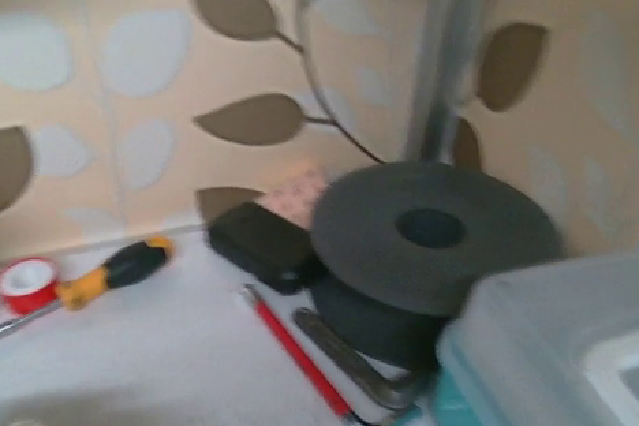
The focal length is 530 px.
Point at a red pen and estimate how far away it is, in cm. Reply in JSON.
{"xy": [295, 346], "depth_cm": 41.5}
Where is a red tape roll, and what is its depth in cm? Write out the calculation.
Position in the image: (26, 286)
Endpoints: (0, 298), (56, 270)
Size in pixels = √((56 - 0)² + (298 - 270)²) = 63 px
Physical size ≈ 5.0 cm
Distance = focal length × physical size / size in pixels = 530 × 5.0 / 63 = 42.1 cm
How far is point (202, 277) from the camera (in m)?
0.48
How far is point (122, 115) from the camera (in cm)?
47.9
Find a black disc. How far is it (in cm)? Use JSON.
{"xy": [432, 236], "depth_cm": 44.4}
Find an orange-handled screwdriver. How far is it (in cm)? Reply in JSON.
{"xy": [104, 277], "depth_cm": 46.1}
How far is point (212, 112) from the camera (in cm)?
49.9
